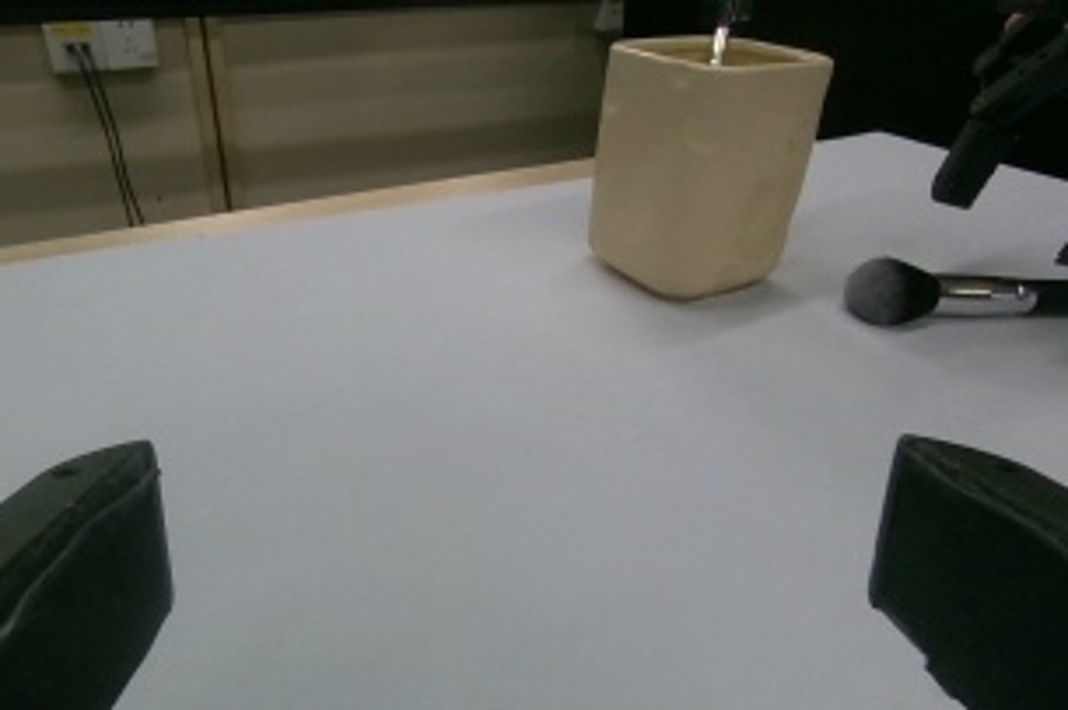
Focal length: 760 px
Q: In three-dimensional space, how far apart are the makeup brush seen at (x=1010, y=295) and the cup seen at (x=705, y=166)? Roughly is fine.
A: Straight-line distance, the makeup brush seen at (x=1010, y=295) to the cup seen at (x=705, y=166): 17 cm.
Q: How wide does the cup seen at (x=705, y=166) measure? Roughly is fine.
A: To fit around the cup seen at (x=705, y=166), the fingers should spread 10 cm.
